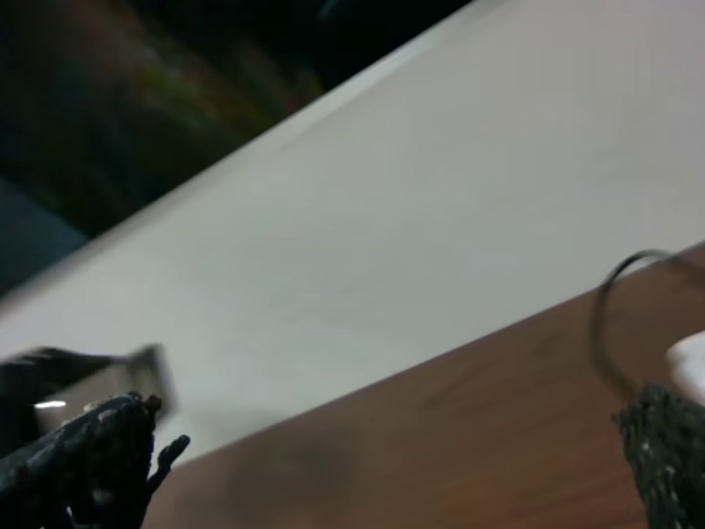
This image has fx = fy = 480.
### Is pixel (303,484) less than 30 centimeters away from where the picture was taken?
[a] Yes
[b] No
b

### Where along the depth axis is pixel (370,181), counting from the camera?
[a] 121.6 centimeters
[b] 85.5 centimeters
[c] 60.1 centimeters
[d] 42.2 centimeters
c

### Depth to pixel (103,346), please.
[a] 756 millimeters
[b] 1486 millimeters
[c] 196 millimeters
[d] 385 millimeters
a

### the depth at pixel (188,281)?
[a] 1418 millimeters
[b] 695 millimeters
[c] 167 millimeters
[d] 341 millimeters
b

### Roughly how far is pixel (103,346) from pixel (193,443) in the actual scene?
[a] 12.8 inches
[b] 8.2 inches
b

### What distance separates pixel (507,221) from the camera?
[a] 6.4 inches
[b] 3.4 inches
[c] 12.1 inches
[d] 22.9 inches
d

